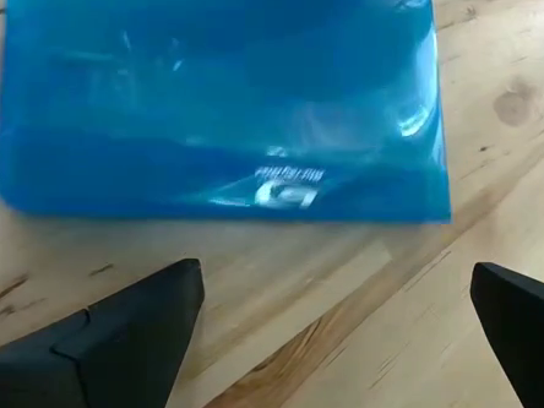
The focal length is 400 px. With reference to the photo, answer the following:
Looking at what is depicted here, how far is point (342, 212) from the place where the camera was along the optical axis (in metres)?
0.14

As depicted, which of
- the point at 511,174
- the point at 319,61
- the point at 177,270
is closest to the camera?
the point at 177,270

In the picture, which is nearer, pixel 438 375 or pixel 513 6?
pixel 438 375

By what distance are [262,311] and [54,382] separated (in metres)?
0.07

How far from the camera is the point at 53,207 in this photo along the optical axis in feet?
0.34

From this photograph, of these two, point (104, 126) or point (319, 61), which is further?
point (319, 61)

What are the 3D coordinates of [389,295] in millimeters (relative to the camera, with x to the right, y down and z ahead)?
(43, 33, 140)

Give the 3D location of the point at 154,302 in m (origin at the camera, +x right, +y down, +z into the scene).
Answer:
(-0.024, 0.020, 0.082)

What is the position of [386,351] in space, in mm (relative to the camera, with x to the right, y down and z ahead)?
(41, 52, 137)

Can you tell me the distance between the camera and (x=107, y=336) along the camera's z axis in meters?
0.07

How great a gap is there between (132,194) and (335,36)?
85 millimetres

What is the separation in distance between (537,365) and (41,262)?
0.12m

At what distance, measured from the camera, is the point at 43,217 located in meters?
0.10

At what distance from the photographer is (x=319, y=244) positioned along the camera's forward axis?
13.1 cm

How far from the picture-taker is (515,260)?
0.17 m

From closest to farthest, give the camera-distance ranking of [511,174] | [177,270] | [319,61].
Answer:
1. [177,270]
2. [319,61]
3. [511,174]

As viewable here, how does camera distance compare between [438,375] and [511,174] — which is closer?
[438,375]

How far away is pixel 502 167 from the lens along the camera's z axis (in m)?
0.17

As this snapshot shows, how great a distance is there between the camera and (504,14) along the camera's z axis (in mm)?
188

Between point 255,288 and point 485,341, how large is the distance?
0.11 metres

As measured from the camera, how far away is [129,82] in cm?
10.9

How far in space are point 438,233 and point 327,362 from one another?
68 millimetres

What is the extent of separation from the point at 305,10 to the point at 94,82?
0.233ft
